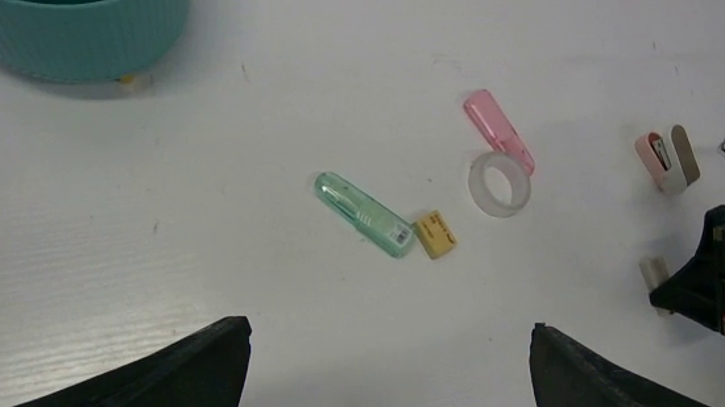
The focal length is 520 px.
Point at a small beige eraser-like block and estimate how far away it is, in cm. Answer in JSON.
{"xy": [435, 236], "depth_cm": 40.0}
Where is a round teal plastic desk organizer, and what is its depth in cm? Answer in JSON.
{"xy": [69, 16], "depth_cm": 26.1}
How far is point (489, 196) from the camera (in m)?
0.419
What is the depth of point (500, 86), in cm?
46.7
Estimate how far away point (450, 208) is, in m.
0.423
